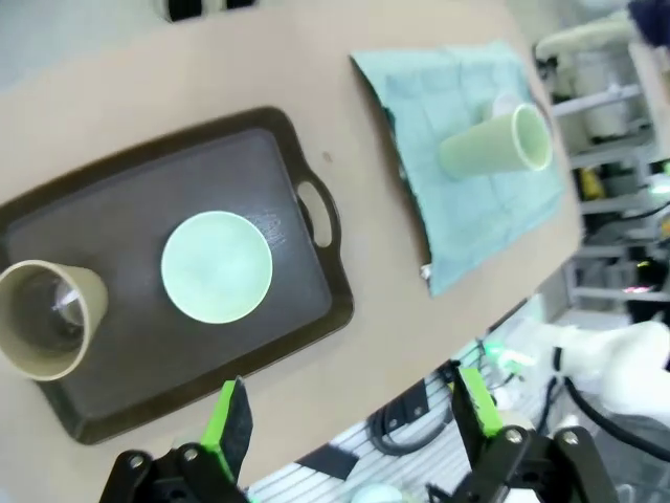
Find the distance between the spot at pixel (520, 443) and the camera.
about 86 mm
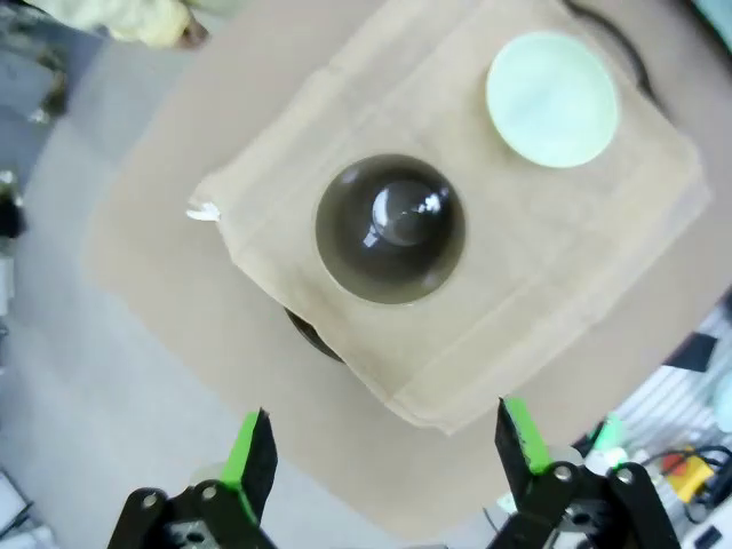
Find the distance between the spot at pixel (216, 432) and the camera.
about 1493 mm
